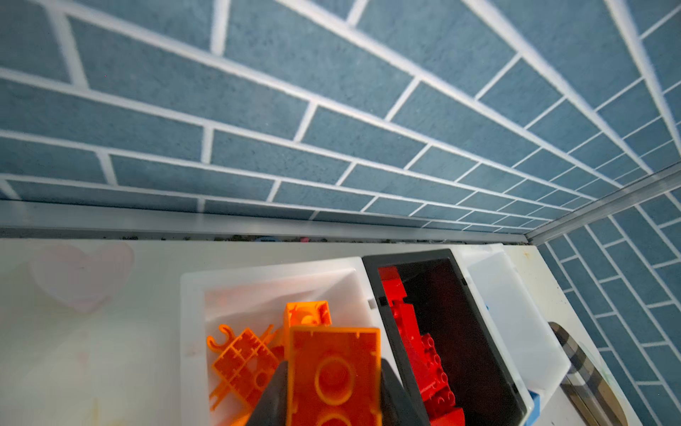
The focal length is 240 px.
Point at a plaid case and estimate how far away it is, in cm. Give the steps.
Position in the image: (586, 368)
Opposite edges: (563, 391), (596, 368)
Span in the image = sqrt((596 - 563)**2 + (391 - 368)**2) = 40 px
Actual span ~ 6.1 cm
Distance from the camera = focal length * actual span / span in the image = 240 * 6.1 / 40 = 36.6 cm
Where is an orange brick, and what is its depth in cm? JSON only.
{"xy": [333, 372], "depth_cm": 7.9}
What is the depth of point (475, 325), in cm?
22.2
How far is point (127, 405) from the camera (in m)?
0.147
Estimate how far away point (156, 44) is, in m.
0.120
